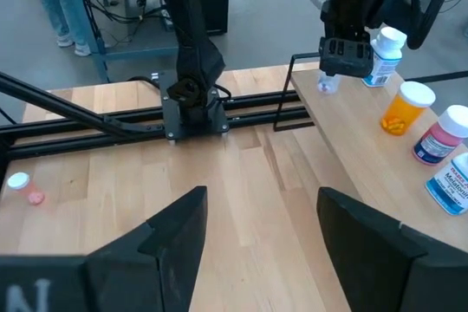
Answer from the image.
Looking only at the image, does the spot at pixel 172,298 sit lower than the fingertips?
Yes.

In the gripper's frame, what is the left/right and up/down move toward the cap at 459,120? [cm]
It's 25.0 centimetres to the right and 2.1 centimetres down.

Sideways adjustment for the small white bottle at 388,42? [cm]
Approximately 21.8 centimetres to the right.

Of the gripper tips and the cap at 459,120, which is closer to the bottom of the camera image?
The gripper tips are nearer the bottom of the camera image than the cap at 459,120.

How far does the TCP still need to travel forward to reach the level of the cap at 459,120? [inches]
About 8.6 inches, forward only.

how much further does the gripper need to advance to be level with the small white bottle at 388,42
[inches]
Roughly 13.8 inches ahead of the tips.

